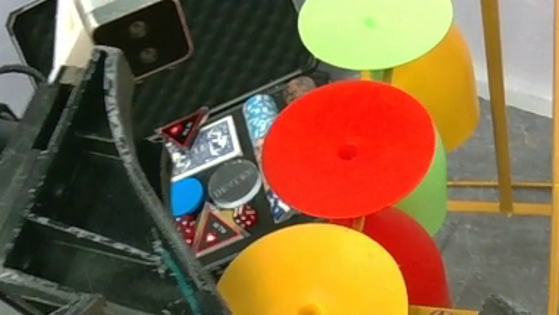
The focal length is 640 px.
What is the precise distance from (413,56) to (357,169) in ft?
0.216

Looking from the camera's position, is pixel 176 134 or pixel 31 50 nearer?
pixel 176 134

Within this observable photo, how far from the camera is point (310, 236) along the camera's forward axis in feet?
0.835

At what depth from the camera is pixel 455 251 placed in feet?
1.981

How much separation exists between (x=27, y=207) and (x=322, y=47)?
0.515 ft

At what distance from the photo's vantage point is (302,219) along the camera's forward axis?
618 millimetres

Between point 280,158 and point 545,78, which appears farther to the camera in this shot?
point 545,78

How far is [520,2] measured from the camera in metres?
0.625

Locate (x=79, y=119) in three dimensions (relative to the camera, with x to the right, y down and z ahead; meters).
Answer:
(-0.076, -0.014, 0.249)

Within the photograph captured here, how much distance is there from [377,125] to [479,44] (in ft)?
1.556

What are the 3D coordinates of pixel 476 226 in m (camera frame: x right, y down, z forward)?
(0.193, 0.068, 0.613)

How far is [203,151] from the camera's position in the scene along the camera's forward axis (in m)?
0.726

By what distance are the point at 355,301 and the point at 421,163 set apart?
67 millimetres

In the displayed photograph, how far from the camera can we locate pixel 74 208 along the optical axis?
24.2 cm

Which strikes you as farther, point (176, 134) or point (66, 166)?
point (176, 134)

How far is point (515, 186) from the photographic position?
0.623m

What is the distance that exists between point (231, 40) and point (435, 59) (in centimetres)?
40.6

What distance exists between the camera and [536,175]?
0.624 meters

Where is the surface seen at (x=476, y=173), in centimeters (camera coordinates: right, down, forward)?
(20.3, 1.8, 65.0)

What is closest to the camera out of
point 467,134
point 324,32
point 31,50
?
point 324,32

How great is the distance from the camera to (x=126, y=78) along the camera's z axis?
262 mm

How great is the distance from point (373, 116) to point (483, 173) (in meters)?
0.400

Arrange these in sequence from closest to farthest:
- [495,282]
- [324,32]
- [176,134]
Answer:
[324,32] → [495,282] → [176,134]
